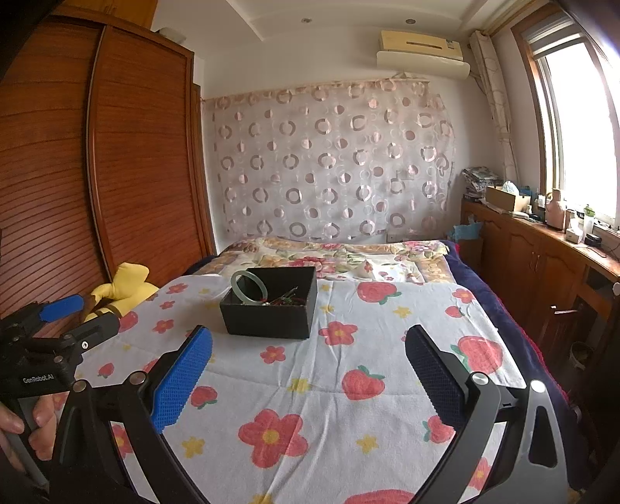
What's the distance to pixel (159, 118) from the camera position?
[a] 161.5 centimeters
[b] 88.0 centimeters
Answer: [b]
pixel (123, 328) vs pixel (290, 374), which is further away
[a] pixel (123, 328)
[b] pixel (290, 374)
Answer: [a]
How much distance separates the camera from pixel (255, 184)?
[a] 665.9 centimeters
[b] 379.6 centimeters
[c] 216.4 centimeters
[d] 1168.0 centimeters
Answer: [c]
